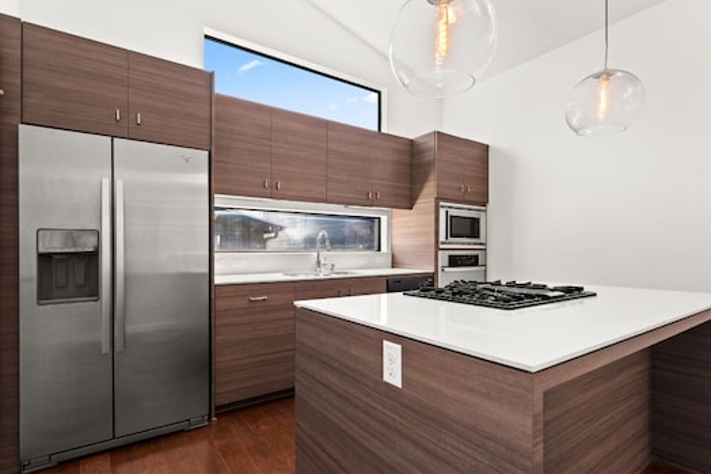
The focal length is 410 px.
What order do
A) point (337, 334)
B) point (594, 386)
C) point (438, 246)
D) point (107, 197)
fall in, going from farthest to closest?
point (438, 246) > point (107, 197) > point (594, 386) > point (337, 334)

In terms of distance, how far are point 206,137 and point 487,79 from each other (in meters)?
3.26

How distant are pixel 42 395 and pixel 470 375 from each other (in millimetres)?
2170

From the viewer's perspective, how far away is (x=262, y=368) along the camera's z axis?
9.25 ft

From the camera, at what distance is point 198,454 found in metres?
2.14

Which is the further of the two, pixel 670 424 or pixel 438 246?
pixel 438 246

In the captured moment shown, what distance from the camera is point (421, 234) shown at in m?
4.10

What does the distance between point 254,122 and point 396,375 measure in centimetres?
253

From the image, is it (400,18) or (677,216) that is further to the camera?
(677,216)

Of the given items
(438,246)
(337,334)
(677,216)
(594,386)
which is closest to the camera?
(337,334)

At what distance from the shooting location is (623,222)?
3.44 meters

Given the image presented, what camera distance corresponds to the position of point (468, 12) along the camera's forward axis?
1.48m

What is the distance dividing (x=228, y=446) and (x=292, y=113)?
2.51m

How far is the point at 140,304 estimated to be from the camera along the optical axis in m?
2.26

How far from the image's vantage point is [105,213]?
2.15 meters

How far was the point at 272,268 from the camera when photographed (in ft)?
11.8

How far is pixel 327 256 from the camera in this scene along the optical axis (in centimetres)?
398

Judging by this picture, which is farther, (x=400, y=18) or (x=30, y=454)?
(x=30, y=454)

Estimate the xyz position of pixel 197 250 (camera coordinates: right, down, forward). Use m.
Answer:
(-0.99, 0.09, 2.49)

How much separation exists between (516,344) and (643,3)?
11.7 ft

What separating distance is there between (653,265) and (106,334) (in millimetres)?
3832

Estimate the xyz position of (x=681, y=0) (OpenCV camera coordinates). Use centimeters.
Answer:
(237, -171, 317)

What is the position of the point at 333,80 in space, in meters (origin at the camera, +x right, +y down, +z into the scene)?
(-0.24, -1.60, 4.26)
